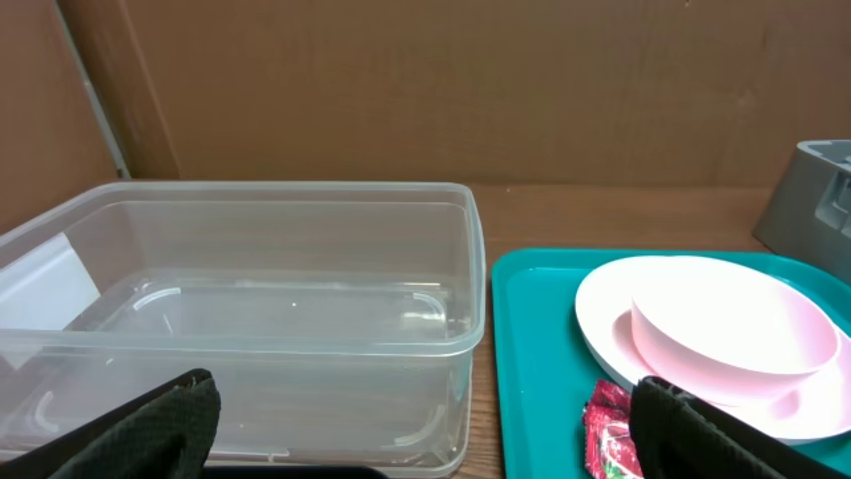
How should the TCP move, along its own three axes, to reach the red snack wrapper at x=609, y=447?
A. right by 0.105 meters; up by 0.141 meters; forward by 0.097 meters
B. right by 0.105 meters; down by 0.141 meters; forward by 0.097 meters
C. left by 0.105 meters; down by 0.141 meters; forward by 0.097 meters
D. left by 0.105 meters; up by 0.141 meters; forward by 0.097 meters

B

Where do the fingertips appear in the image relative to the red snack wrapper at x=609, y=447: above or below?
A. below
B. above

B

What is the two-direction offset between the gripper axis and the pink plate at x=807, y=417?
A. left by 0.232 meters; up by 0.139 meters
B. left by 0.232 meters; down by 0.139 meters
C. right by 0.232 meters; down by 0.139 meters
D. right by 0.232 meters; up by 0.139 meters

C

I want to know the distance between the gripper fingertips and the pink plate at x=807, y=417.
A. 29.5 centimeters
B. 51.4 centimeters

A

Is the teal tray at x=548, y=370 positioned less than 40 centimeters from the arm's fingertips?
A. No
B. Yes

B

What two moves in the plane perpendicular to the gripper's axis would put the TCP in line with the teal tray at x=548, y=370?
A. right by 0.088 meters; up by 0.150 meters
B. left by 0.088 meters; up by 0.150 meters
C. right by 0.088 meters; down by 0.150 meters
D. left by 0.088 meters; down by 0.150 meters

C

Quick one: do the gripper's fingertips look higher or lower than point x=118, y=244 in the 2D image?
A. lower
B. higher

A

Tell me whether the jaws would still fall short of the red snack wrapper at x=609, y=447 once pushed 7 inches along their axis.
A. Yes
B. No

B

